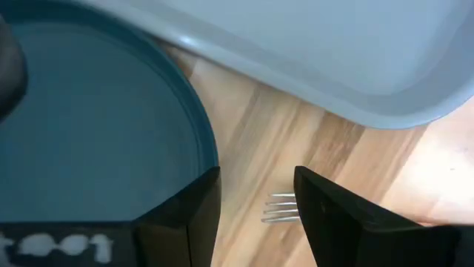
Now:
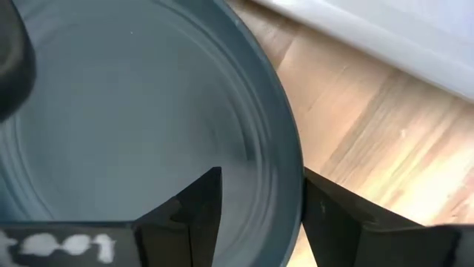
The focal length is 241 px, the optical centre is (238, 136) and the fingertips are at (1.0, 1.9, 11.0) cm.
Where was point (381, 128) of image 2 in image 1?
[258, 118]
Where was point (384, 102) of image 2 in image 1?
[257, 102]
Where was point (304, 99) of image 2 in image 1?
[209, 100]
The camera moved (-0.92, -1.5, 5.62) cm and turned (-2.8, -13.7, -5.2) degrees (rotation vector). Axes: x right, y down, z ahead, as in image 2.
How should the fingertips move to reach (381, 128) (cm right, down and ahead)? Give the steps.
Same point in image 1: (258, 118)
Lens distortion: small
Without the rotation = (258, 118) rotated by (2.8, 13.7, 5.2) degrees = (321, 110)
Disparity in x = 321 − 381 = -60 px
Pixels from centre = 321 − 238 = 83 px
Depth = (focal length × move right − pixels from centre × move ahead) ÷ disparity = (241 × (-0.92) − 83 × 5.62) ÷ (-60) = (-221.72 − 466.46) ÷ (-60) = -688.18 ÷ (-60) = 11.5 cm
Right of the camera = (x − centre x) × depth ÷ focal length = (381 − 238) × 11.5 ÷ 241 = 6.8 cm
Down from the camera = (y − centre y) × depth ÷ focal length = (128 − 136) × 11.5 ÷ 241 = -0.4 cm
Offset = (right, down, depth) − fingertips = (6.8, -0.4, 11.5) − (1.0, 1.9, 11.0) = (5.8, -2.3, 0.5) cm
Would closing now pinch that exact spot? no
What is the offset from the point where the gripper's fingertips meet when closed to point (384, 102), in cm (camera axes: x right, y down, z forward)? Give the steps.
Same point in image 1: (257, 102)
Lens distortion: small
Without the rotation = (257, 102) rotated by (2.8, 13.7, 5.2) degrees = (321, 92)
Disparity in x = 321 − 384 = -63 px
Pixels from centre = 321 − 238 = 83 px
Depth = (focal length × move right − pixels from centre × move ahead) ÷ disparity = (241 × (-0.92) − 83 × 5.62) ÷ (-63) = (-221.72 − 466.46) ÷ (-63) = -688.18 ÷ (-63) = 10.9 cm
Right of the camera = (x − centre x) × depth ÷ focal length = (384 − 238) × 10.9 ÷ 241 = 6.6 cm
Down from the camera = (y − centre y) × depth ÷ focal length = (102 − 136) × 10.9 ÷ 241 = -1.5 cm
Offset = (right, down, depth) − fingertips = (6.6, -1.5, 10.9) − (1.0, 1.9, 11.0) = (5.6, -3.4, -0.1) cm
Would closing now pinch that exact spot? no
